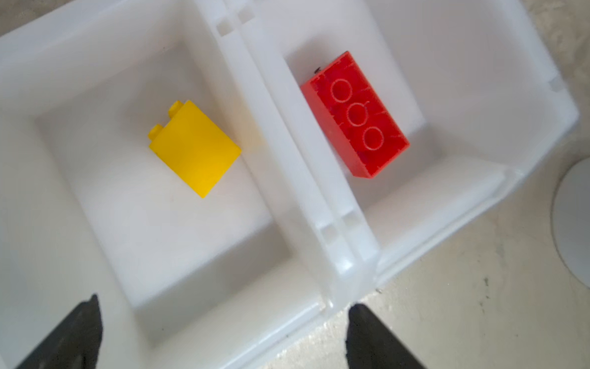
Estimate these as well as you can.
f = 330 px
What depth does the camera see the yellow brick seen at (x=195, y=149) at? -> 16.8 cm.
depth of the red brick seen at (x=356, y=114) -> 20.8 cm.
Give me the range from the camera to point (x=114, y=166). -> 18.3 cm.
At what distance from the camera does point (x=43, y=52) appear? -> 10.7 cm.
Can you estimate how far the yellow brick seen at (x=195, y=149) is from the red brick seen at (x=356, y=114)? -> 9.8 cm.
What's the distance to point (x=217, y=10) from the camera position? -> 12.3 cm.
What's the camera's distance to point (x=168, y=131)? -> 16.2 cm.
